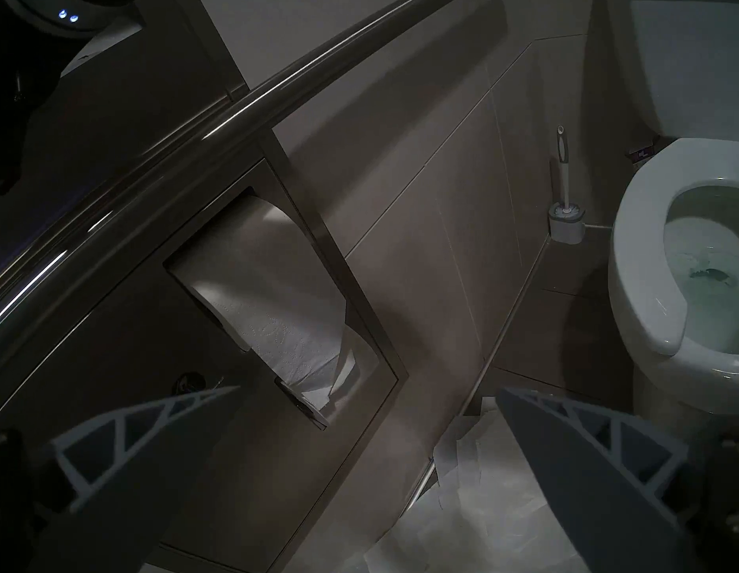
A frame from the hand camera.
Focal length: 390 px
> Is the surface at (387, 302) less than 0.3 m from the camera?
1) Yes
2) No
2
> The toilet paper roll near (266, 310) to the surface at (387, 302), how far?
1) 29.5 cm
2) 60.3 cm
1
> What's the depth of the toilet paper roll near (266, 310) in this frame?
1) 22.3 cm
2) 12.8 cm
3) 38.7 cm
3
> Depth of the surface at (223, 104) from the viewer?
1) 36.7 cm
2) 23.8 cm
1
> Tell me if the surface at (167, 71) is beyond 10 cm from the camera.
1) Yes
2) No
1
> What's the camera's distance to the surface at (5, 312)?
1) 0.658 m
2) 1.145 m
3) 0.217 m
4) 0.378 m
3
